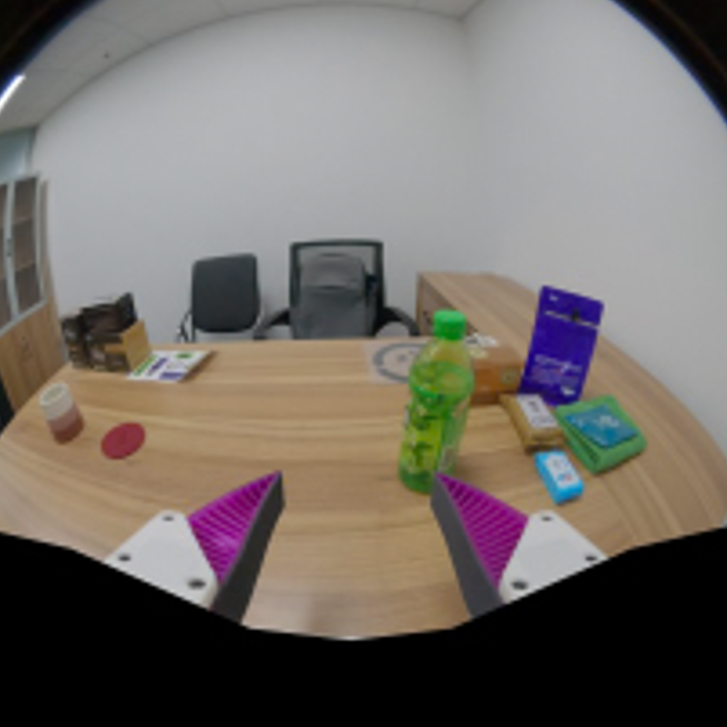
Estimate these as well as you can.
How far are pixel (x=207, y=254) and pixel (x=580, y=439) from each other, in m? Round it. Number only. 1.81
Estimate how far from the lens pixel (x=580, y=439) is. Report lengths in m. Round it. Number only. 0.36
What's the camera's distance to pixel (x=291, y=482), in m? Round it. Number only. 0.35
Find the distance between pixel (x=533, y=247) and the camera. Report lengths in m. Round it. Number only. 1.13
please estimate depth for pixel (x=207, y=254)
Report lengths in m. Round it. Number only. 1.53
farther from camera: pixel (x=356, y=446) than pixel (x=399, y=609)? Yes.
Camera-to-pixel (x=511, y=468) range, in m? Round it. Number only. 0.36
